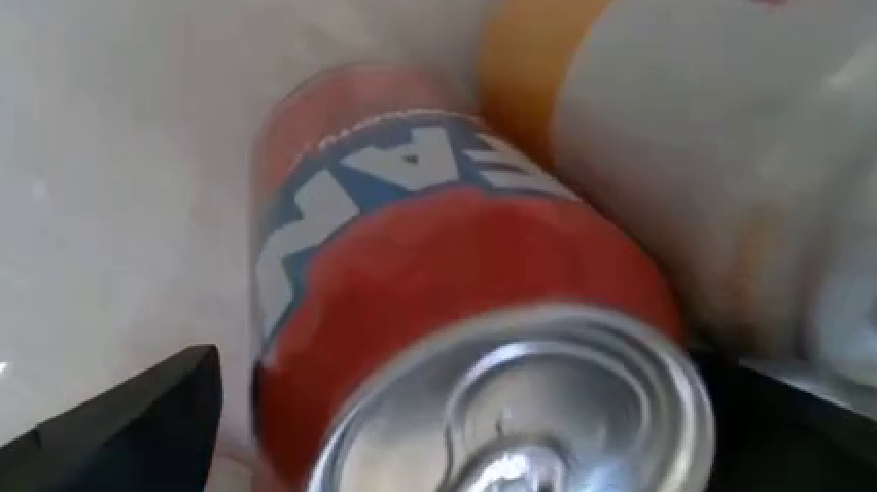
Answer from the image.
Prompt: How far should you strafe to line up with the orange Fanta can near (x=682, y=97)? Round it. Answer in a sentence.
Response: The left/right displacement of the orange Fanta can near (x=682, y=97) relative to the tool tip is 4 cm right.

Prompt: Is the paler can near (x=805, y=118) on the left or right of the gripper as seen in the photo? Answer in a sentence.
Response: The side of the gripper that the paler can near (x=805, y=118) is on is the right.

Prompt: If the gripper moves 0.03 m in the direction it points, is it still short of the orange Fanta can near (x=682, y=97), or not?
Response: Nope

